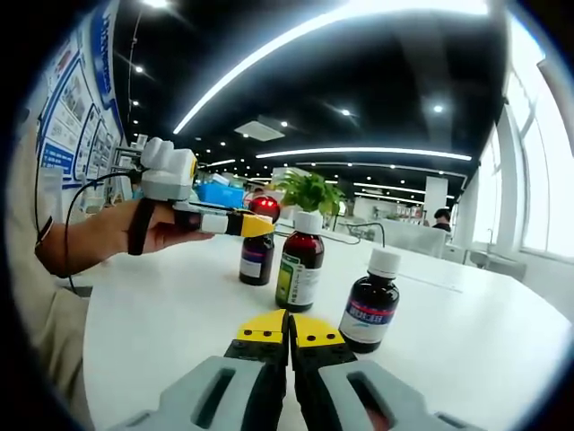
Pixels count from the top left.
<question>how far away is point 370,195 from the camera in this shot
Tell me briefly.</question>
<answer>Roughly 16.1 feet.</answer>
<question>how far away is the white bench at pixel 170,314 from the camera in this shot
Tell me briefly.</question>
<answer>Roughly 0.5 feet.</answer>
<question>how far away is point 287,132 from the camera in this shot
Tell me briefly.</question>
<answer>Roughly 13.2 feet.</answer>
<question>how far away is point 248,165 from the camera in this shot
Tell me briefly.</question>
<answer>Roughly 17.4 feet.</answer>
